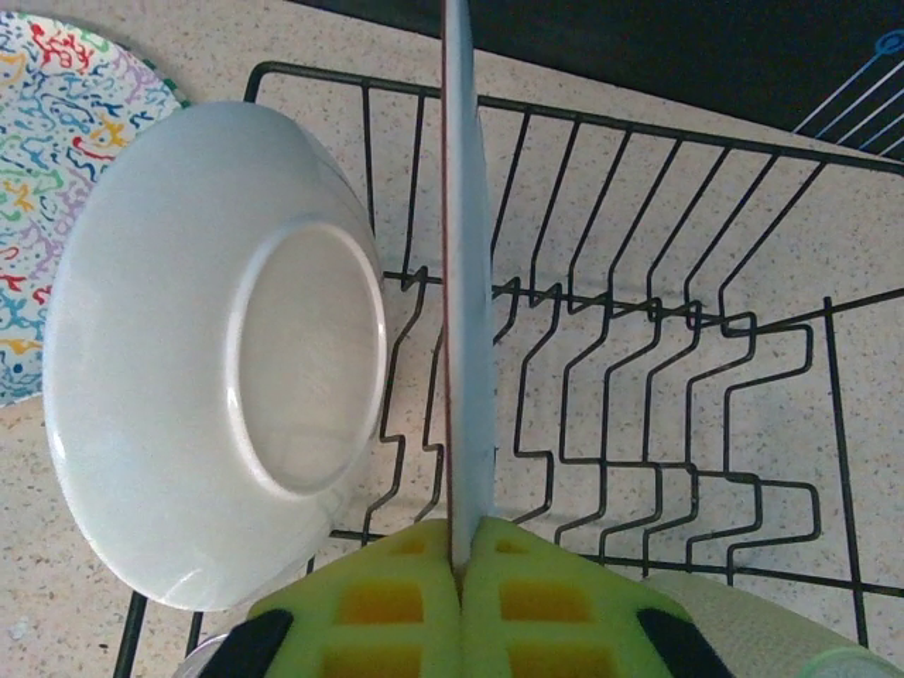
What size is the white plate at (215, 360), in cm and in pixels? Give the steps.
Real size ≈ 17.5 cm
Opposite edges: (191, 607), (240, 104)
Size in the image = √((240 − 191)² + (607 − 104)²) = 505 px
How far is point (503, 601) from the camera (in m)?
0.069
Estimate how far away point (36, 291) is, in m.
0.306
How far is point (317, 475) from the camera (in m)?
0.225
